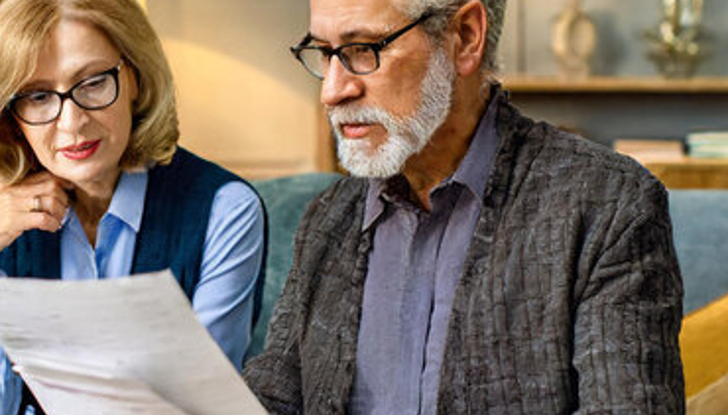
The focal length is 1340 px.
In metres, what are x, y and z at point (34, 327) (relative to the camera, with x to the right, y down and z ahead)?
(-0.27, 0.10, 1.09)

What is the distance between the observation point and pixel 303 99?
4160mm

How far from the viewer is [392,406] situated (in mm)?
1518

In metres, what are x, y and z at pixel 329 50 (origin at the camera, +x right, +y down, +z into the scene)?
(-0.04, -0.17, 1.48)

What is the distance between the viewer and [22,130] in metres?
1.72

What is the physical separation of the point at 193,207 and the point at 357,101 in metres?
0.35

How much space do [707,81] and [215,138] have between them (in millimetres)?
1484

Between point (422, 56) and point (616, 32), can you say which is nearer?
point (422, 56)

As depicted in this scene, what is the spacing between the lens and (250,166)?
4.19 metres

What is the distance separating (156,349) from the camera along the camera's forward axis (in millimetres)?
1055

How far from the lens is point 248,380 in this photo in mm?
1586

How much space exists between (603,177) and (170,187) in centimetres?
60

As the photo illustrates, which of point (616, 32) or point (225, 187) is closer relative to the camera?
point (225, 187)

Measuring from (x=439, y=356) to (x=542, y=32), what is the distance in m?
2.82

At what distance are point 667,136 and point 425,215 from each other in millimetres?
2733

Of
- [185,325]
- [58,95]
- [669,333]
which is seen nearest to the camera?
[185,325]

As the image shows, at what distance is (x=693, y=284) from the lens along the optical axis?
2.09 metres

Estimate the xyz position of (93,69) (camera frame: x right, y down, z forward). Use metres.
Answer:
(-0.34, -0.17, 1.65)

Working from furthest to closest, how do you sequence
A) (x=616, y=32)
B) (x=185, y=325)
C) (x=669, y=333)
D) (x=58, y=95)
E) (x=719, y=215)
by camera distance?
(x=616, y=32)
(x=719, y=215)
(x=58, y=95)
(x=669, y=333)
(x=185, y=325)

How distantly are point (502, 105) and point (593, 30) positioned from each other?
8.33 feet

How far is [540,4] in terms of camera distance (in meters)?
4.18

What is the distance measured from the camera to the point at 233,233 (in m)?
1.72

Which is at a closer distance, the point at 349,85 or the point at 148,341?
the point at 148,341
